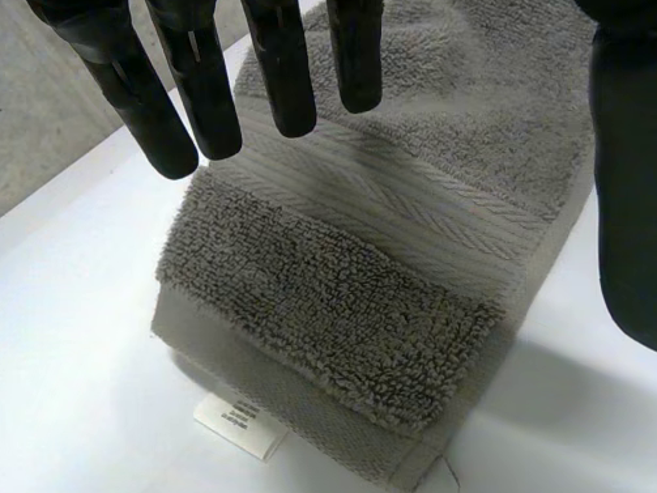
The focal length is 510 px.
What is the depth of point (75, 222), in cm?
42.7
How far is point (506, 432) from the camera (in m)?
0.157
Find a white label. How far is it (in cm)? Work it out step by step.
Location: (242, 424)
Opposite edges: (228, 441), (250, 405)
Span in the image = √((250 − 228)² + (441 − 405)²) = 42 px
True span ≈ 1.4 cm
Depth = focal length × true span ÷ span in the image = 510 × 1.4 ÷ 42 = 17.0 cm
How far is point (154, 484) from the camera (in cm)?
17.9
